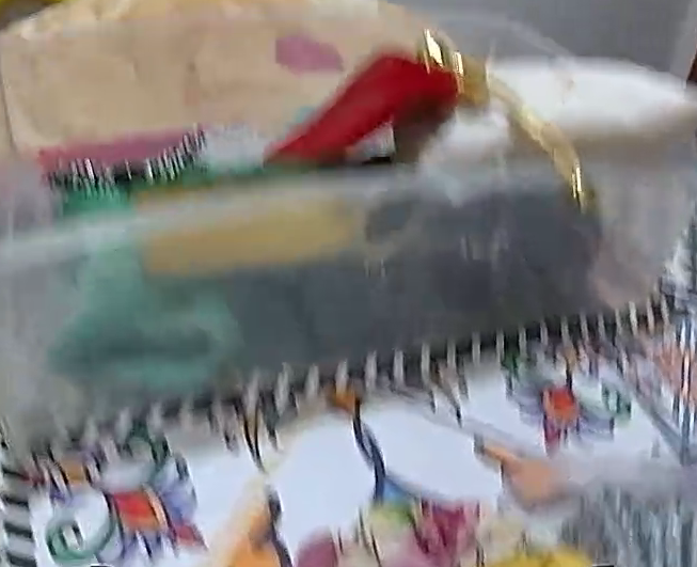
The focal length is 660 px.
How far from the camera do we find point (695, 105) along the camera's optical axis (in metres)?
0.187

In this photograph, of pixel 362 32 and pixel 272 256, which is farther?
pixel 362 32

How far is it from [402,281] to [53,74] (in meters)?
0.178

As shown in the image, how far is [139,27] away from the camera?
0.842 ft

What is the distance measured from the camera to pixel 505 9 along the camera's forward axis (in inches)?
71.25

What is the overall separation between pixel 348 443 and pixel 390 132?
97 millimetres

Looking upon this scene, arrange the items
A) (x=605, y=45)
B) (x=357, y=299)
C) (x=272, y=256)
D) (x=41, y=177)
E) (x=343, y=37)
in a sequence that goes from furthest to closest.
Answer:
1. (x=605, y=45)
2. (x=343, y=37)
3. (x=41, y=177)
4. (x=357, y=299)
5. (x=272, y=256)

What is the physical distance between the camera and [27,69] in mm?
245

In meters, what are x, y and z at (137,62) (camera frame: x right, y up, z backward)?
(-0.090, 0.099, -0.265)

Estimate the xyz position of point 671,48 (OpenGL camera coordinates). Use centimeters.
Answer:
(117.4, 92.0, -212.8)

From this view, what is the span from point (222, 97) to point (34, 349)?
0.568 feet

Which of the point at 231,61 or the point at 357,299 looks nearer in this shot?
the point at 357,299

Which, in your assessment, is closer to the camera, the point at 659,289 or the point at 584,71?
the point at 584,71

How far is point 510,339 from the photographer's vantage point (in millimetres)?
238

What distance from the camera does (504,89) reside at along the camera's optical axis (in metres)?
0.219

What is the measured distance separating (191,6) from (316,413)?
0.701 metres

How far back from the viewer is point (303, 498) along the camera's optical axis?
177mm

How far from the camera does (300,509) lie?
0.570ft

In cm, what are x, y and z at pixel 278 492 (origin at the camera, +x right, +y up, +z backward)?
(-2.0, -5.8, -17.7)

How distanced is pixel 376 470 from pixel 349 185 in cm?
8.3

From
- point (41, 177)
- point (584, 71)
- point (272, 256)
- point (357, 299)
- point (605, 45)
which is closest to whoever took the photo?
point (272, 256)

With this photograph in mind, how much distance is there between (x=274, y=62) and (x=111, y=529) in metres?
0.214

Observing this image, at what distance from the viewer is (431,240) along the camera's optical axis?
0.187 metres
